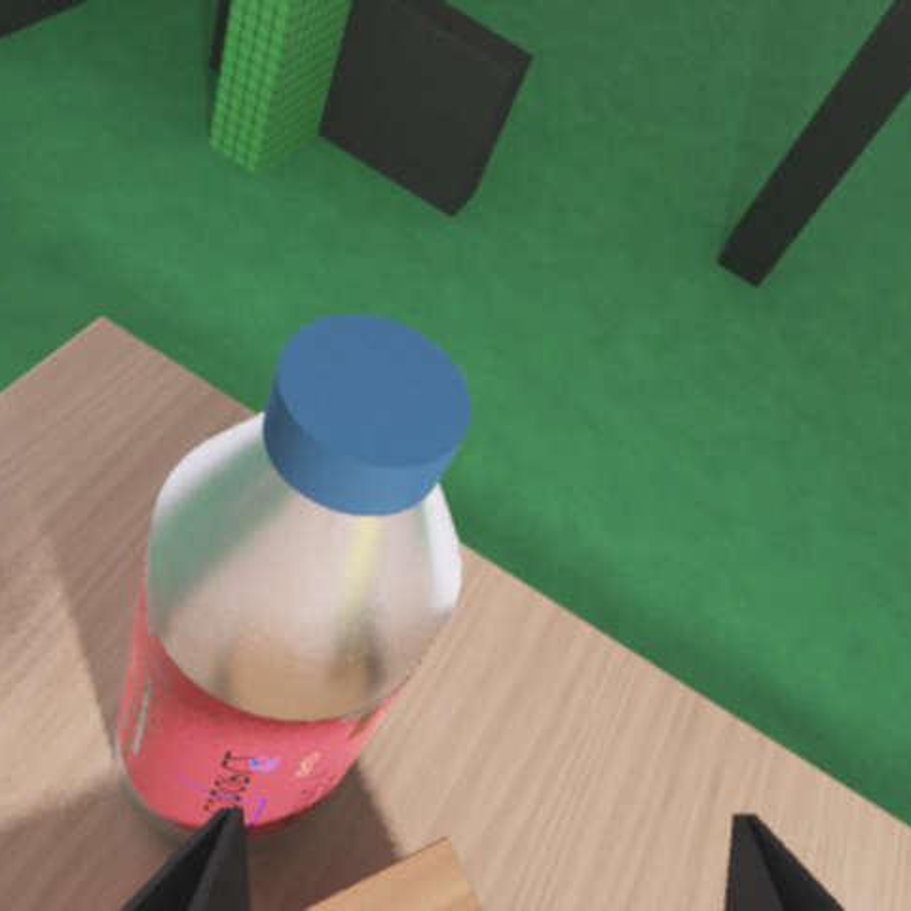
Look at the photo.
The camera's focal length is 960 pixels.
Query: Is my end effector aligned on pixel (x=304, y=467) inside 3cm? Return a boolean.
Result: false
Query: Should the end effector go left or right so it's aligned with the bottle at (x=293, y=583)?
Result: left
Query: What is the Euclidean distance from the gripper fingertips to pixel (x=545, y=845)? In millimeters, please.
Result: 143mm
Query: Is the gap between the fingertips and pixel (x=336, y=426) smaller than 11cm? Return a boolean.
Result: true
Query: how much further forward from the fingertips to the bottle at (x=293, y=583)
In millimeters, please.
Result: 28mm
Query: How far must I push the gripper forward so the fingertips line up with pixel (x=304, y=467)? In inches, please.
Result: 0.8in
